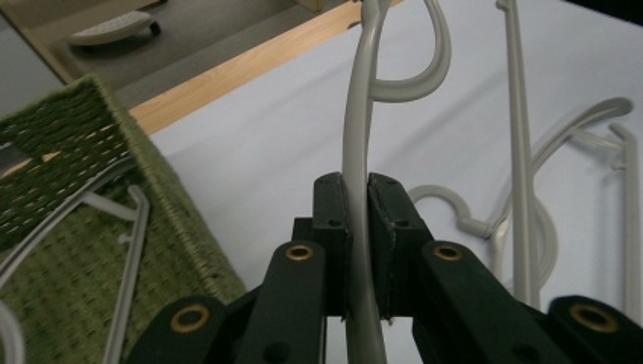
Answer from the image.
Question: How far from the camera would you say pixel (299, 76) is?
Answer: About 44.5 cm.

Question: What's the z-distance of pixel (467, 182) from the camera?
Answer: It's about 33.0 cm away.

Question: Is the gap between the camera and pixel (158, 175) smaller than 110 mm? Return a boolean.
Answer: false

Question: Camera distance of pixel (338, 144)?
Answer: I'd estimate 37.1 cm.

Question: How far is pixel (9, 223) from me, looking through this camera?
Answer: Depth: 30.6 cm.

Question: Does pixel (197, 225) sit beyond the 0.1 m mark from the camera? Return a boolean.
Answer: true

